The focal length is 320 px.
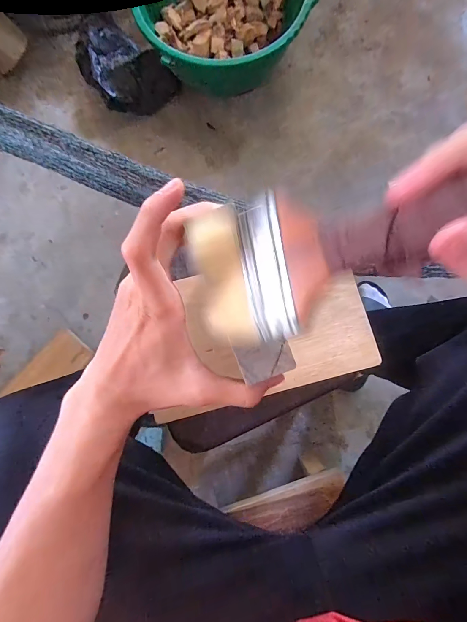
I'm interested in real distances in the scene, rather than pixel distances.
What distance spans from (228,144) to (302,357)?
83.2cm

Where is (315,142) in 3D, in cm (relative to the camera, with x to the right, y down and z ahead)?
(25.5, -52.7, 98.9)

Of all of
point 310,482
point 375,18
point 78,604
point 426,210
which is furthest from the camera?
point 375,18

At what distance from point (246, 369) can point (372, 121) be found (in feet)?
3.615

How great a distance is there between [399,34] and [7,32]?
1.196 metres

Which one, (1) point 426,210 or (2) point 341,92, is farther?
(2) point 341,92

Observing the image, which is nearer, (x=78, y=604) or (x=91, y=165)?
(x=78, y=604)

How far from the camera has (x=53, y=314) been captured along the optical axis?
0.891m

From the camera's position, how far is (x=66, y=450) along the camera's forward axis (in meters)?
0.217

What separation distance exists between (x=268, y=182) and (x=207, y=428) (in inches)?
30.41

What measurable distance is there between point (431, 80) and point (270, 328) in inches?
49.34

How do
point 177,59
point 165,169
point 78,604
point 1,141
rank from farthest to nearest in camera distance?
point 165,169, point 177,59, point 1,141, point 78,604

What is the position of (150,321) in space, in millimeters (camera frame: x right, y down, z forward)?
(-52, 7, 198)

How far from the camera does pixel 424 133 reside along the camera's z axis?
1002mm

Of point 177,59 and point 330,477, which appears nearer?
point 330,477

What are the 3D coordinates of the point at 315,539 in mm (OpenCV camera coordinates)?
(91, 254, 352)

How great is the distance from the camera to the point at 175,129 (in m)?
0.990

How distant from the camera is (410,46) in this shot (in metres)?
1.029

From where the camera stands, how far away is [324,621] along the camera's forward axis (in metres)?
0.302

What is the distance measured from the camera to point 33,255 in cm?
88.8

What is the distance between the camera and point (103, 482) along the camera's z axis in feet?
0.756

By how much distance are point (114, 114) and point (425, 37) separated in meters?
1.047

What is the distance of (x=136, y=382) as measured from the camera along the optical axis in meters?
0.211
